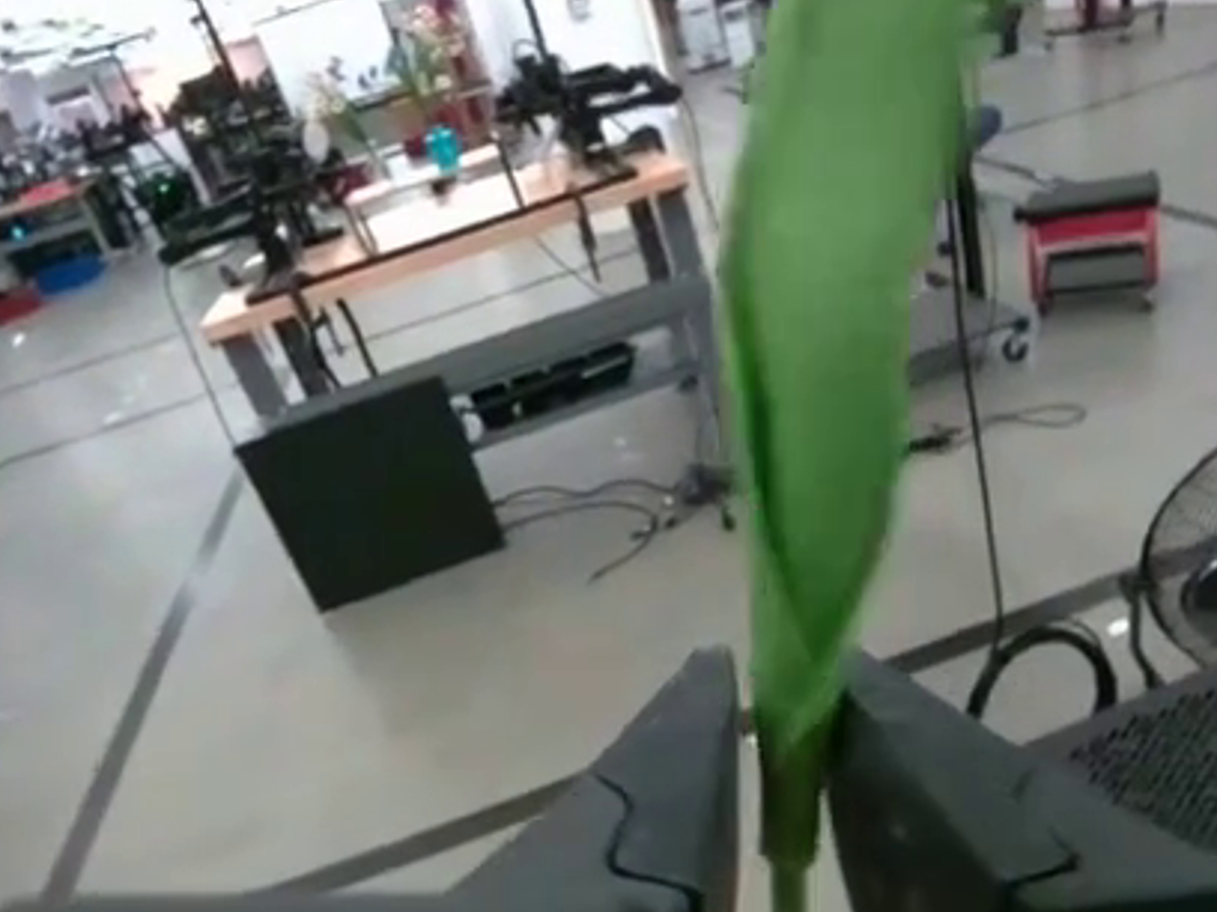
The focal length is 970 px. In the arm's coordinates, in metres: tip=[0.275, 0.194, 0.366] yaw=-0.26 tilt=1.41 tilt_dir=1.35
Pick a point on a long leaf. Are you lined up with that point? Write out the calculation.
Long leaf: at (821, 350)
Going straight down, the gripper lands at: (767, 676)
Error right in the picture ≈ 0.011 m
Error up in the picture ≈ -0.006 m (measured parallel to the ground, though from here the point appears above the landing spot)
Picture right, in the arm's axes = (cos(yaw), sin(yaw)) = (cos(-0.26), sin(-0.26)) = (0.966, -0.257)
Picture up, in the arm's axes = (-sin(yaw), cos(yaw)) = (0.257, 0.966)
Move = error right × picture right + error up × picture up = 0.011 × (0.966, -0.257) + (-0.006) × (0.257, 0.966) = (0.009, -0.009) m
Goal = tip + move = (0.275, 0.194) + (0.009, -0.009) = (0.284, 0.185) m
Distance to move = √(0.009² + (-0.009)²) = 0.013 m
Lined up (within 0.02 m)? 0.013 < 0.02, so yes
